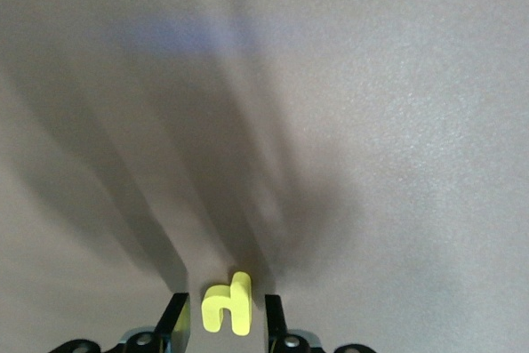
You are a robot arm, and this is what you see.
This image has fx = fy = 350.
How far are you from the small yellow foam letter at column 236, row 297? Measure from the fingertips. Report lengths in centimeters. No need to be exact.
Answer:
roughly 2 cm
